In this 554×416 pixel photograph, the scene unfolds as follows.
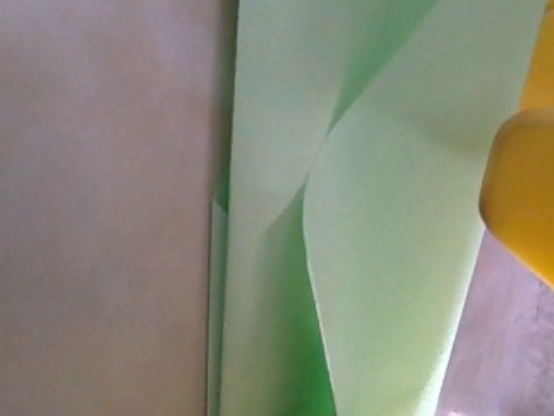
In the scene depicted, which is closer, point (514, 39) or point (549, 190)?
point (549, 190)

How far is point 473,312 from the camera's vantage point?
0.174 meters

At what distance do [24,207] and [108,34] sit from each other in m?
0.018

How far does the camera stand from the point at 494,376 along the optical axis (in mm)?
202

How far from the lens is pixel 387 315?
98 mm

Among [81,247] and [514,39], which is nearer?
[81,247]

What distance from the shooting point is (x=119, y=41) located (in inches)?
2.52

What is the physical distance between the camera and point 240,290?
8.3 cm

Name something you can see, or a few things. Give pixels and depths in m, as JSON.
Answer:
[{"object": "paper", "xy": [377, 142], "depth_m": 0.093}]

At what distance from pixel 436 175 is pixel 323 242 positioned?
23mm

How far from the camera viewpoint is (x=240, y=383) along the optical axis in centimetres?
8.6

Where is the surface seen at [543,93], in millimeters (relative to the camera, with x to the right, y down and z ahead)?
(51, -22, 124)

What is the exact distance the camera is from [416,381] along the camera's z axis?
4.08 inches

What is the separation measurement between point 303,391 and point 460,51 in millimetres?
55

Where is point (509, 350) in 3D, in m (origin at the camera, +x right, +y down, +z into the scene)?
(0.077, 0.047, 0.215)

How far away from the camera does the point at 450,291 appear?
105 millimetres

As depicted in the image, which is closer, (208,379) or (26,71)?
(26,71)
